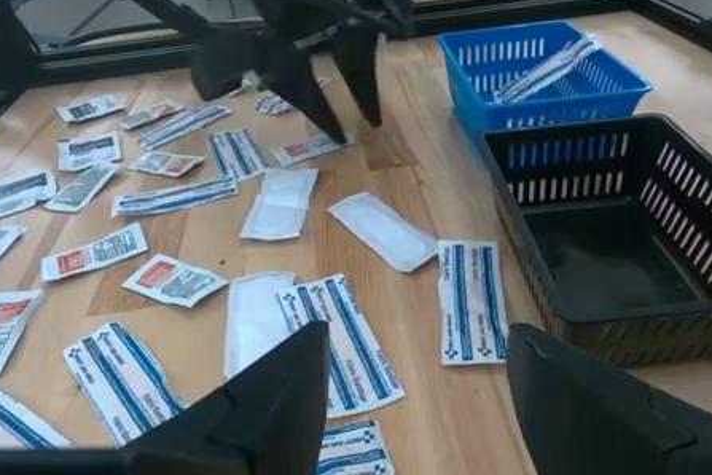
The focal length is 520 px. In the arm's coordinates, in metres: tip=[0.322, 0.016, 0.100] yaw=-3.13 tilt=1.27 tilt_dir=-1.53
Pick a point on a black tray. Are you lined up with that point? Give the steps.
Black tray: at (676, 274)
Spot straight below the gripper: below the image
Offset right in the image: about 0.142 m
Offset up in the image: about 0.135 m
Image right, in the arm's axes = (cos(yaw), sin(yaw)) = (cos(-3.13), sin(-3.13)) = (-1.000, -0.012)
Image up, in the arm's axes = (-sin(yaw), cos(yaw)) = (0.012, -1.000)
Move = offset right * image right + offset up * image up = 0.142 * (-1.000, -0.012) + 0.135 * (0.012, -1.000) = (-0.140, -0.137) m
New position = tip + move = (0.322, 0.016) + (-0.140, -0.137) = (0.182, -0.121) m
Length of the move = sqrt((-0.140)^2 + (-0.137)^2) = 0.196 m
Lined up (within 0.02 m)? 0.196 >= 0.02, so no
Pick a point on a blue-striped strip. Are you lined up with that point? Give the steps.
Blue-striped strip: at (10, 421)
Spot straight below the gripper: below the image
Offset right in the image: about -0.187 m
Offset up in the image: about 0.065 m
Image right, in the arm's axes = (cos(yaw), sin(yaw)) = (cos(-3.13), sin(-3.13)) = (-1.000, -0.012)
Image up, in the arm's axes = (-sin(yaw), cos(yaw)) = (0.012, -1.000)
Move = offset right * image right + offset up * image up = -0.187 * (-1.000, -0.012) + 0.065 * (0.012, -1.000) = (0.188, -0.063) m
New position = tip + move = (0.322, 0.016) + (0.188, -0.063) = (0.510, -0.047) m
Length of the move = sqrt(0.188^2 + (-0.063)^2) = 0.198 m
Lined up (within 0.02 m)? 0.198 >= 0.02, so no
